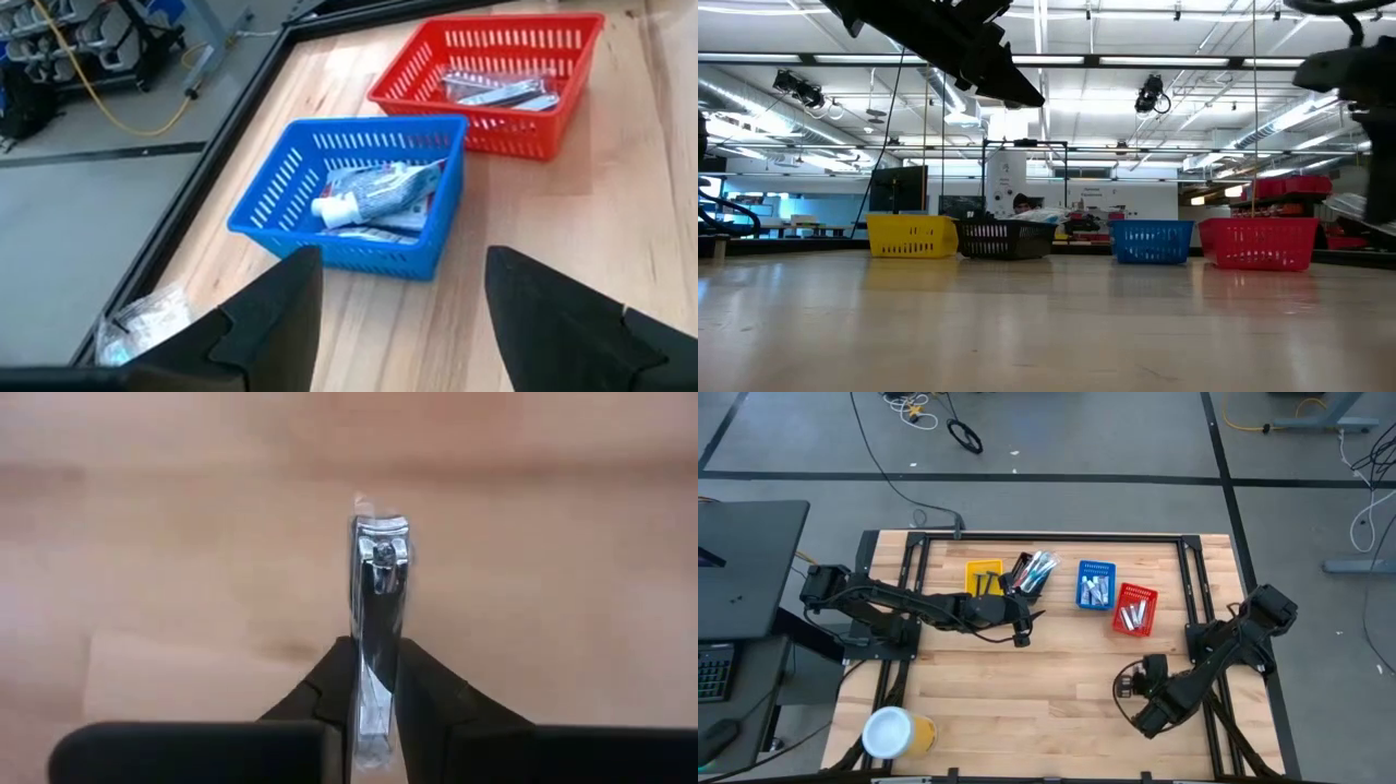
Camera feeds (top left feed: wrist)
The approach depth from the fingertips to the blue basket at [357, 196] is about 247 millimetres.
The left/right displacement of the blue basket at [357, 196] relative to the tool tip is 14 millimetres left.
